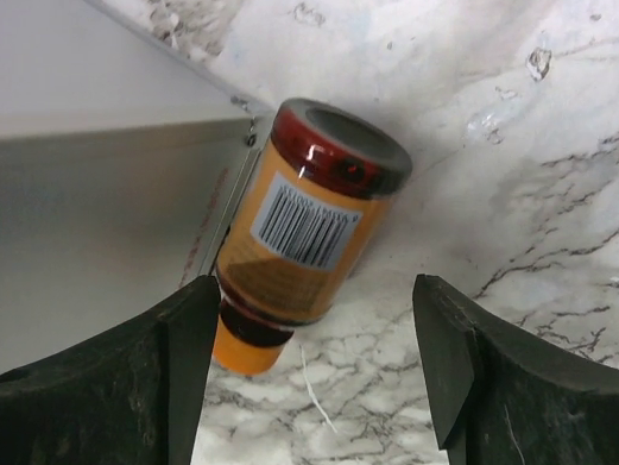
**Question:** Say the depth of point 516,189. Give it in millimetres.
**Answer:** approx. 146 millimetres

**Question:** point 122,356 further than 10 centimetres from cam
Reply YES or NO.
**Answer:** NO

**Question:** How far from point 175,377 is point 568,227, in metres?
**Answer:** approx. 0.122 metres

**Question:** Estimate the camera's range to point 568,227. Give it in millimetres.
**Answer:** approx. 142 millimetres

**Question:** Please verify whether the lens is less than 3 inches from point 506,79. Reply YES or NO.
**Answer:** NO

